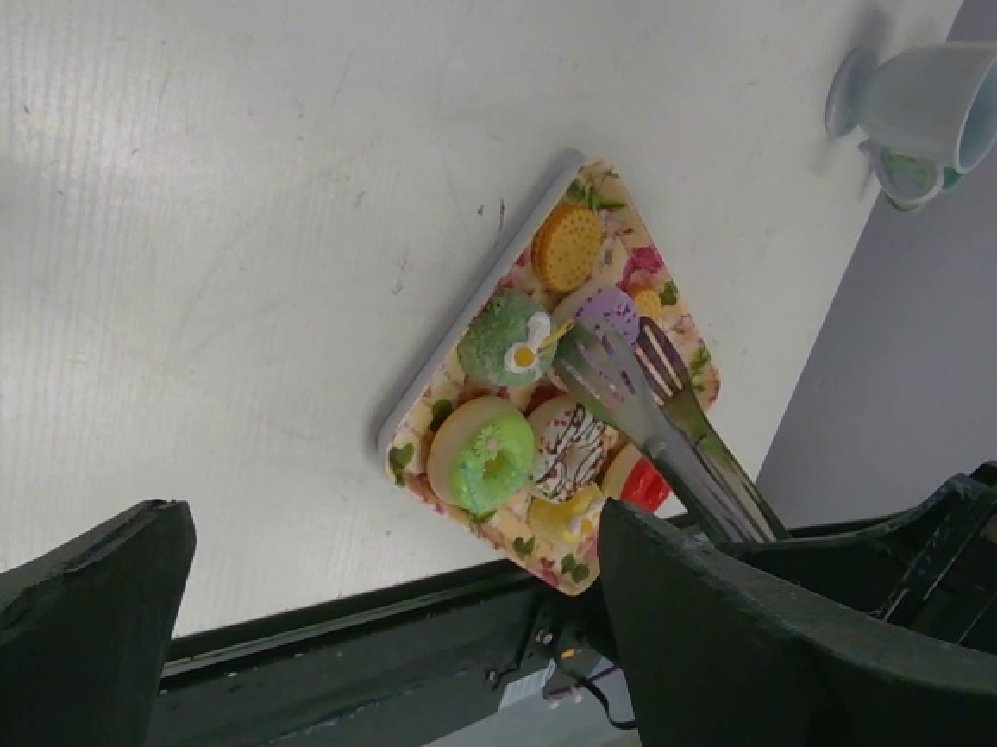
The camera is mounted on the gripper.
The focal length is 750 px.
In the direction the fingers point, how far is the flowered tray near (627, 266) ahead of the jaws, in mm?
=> 306 millimetres more.
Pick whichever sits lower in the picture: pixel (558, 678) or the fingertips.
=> In the picture, pixel (558, 678) appears lower than the fingertips.
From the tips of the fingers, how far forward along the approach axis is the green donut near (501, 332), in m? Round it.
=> Close to 0.21 metres.
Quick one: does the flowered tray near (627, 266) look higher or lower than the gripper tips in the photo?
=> The flowered tray near (627, 266) is higher in the photo.
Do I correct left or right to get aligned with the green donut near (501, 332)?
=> Confirmed: right.
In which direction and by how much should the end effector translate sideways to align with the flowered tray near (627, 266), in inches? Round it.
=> About 6 inches to the right, I think.
